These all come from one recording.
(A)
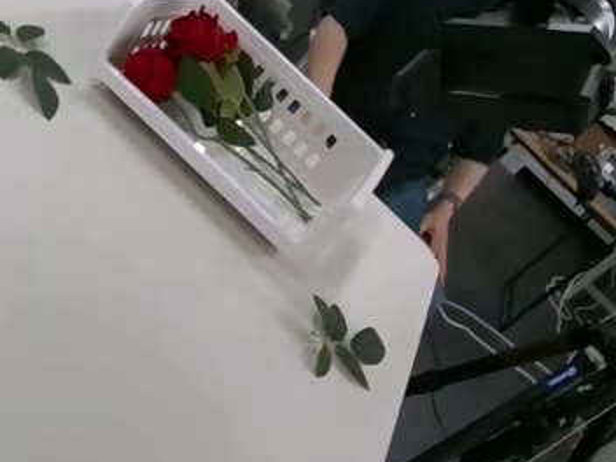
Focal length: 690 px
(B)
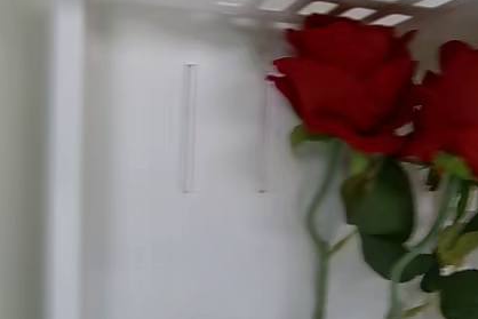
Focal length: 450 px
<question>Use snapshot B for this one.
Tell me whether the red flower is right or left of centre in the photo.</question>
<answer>right</answer>
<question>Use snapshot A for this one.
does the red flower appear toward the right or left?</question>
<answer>left</answer>
